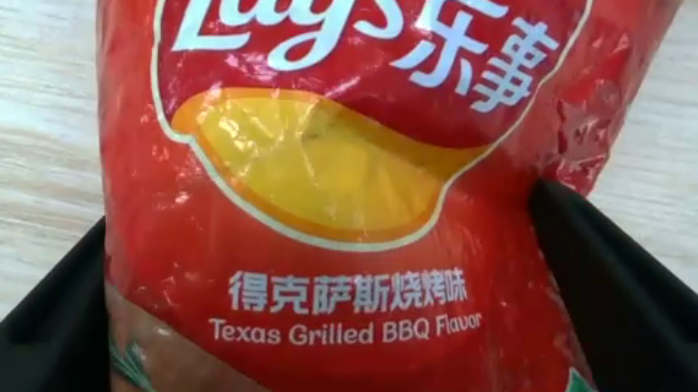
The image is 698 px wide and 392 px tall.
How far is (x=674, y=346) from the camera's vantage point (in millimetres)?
79

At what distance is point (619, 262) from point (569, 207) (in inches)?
0.56

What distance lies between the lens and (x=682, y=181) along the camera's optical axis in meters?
0.152

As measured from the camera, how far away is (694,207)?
152mm

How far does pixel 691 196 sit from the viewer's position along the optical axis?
0.152 metres

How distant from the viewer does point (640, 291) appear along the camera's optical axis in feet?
0.295

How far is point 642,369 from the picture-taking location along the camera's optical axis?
8.5 cm

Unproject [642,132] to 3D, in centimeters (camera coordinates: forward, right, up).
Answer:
(15.4, 9.0, 1.9)

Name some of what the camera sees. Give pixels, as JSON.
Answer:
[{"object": "bag", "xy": [343, 177]}]

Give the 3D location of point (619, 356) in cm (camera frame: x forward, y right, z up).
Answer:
(9.0, 5.0, -3.0)

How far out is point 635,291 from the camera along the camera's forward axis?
0.089 m

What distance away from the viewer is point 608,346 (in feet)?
0.302
